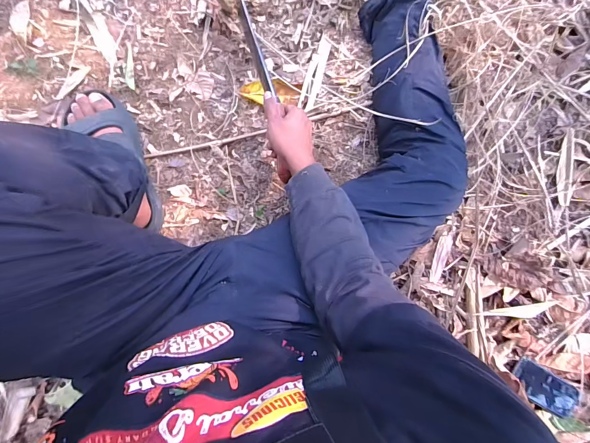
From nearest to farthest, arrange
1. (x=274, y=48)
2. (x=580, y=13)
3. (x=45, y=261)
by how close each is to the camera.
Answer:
(x=45, y=261) → (x=274, y=48) → (x=580, y=13)

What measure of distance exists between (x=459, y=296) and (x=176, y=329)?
20.93 inches

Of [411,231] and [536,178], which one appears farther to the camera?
[536,178]

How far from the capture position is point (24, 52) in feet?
1.913

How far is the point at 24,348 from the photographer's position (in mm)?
268

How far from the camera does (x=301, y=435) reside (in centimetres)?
21.4

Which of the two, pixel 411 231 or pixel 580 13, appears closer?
pixel 411 231

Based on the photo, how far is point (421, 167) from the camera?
545mm

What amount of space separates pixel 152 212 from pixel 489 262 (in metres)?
0.644

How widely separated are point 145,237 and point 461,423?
0.357m

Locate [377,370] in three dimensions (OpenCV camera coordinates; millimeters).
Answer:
(71, 128, 283)

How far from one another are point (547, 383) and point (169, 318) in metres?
0.730

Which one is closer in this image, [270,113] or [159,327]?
[159,327]

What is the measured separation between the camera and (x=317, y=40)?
2.149 ft

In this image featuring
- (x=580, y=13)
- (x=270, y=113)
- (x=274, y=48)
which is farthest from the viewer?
(x=580, y=13)

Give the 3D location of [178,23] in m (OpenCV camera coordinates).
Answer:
(-0.216, -0.367, 0.634)

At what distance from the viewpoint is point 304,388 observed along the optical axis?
274 mm

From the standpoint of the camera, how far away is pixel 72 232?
28.0 centimetres

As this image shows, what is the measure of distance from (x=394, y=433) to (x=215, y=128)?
1.895ft

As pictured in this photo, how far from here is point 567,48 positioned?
0.716 metres

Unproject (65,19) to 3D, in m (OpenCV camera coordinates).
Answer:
(-0.399, -0.351, 0.596)

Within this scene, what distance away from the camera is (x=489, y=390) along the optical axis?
0.776 feet

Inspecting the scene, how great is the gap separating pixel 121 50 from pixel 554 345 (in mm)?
1014
